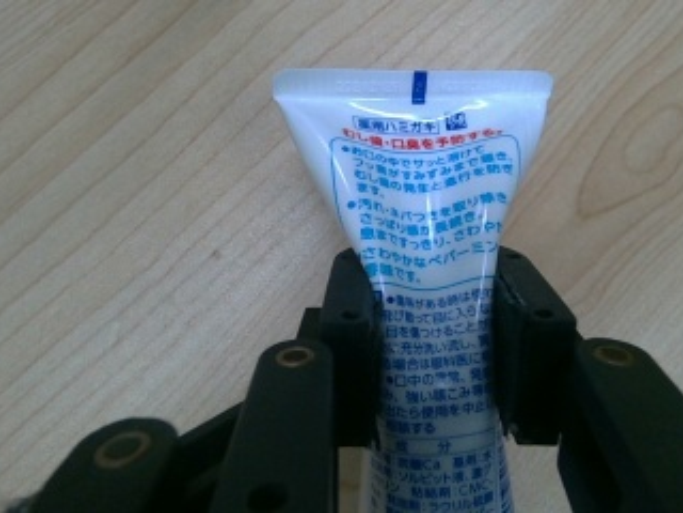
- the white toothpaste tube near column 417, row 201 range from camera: 9 cm
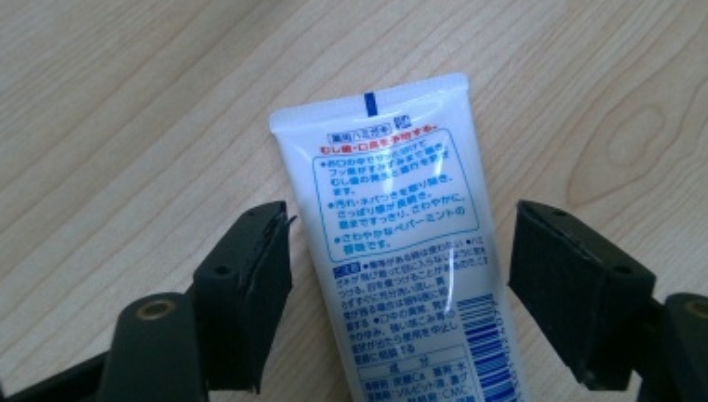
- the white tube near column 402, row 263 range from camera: 10 cm
